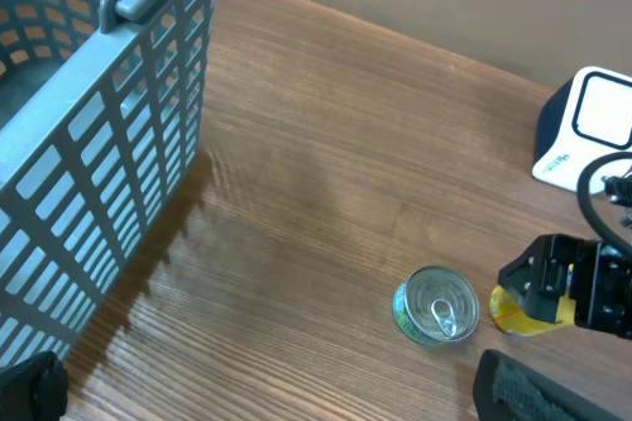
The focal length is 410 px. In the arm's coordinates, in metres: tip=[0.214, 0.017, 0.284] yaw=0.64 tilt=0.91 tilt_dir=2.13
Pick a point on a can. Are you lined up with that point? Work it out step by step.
Can: at (435, 302)
Going straight down, the gripper lands at: (233, 412)
Offset right in the image ~ 0.190 m
Offset up in the image ~ 0.098 m
Image right, in the arm's axes = (cos(yaw), sin(yaw)) = (cos(0.64), sin(0.64)) = (0.802, 0.597)
Image up, in the arm's axes = (-sin(yaw), cos(yaw)) = (-0.597, 0.802)
Move = offset right * image right + offset up * image up = 0.190 * (0.802, 0.597) + 0.098 * (-0.597, 0.802) = (0.094, 0.192) m
Target = tip + move = (0.214, 0.017) + (0.094, 0.192) = (0.308, 0.209) m
Length of the move = sqrt(0.094**2 + 0.192**2) = 0.214 m
Lined up (within 0.02 m)? 0.214 >= 0.02, so no
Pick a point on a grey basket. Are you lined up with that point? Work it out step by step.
Grey basket: at (33, 111)
Going straight down, the gripper lands at: (233, 412)
Offset right in the image ~ -0.085 m
Offset up in the image ~ 0.093 m
Image right, in the arm's axes = (cos(yaw), sin(yaw)) = (cos(0.64), sin(0.64)) = (0.802, 0.597)
Image up, in the arm's axes = (-sin(yaw), cos(yaw)) = (-0.597, 0.802)
Move = offset right * image right + offset up * image up = -0.085 * (0.802, 0.597) + 0.093 * (-0.597, 0.802) = (-0.124, 0.024) m
Target = tip + move = (0.214, 0.017) + (-0.124, 0.024) = (0.090, 0.041) m
Length of the move = sqrt((-0.124)**2 + 0.024**2) = 0.126 m
Lined up (within 0.02 m)? 0.126 >= 0.02, so no
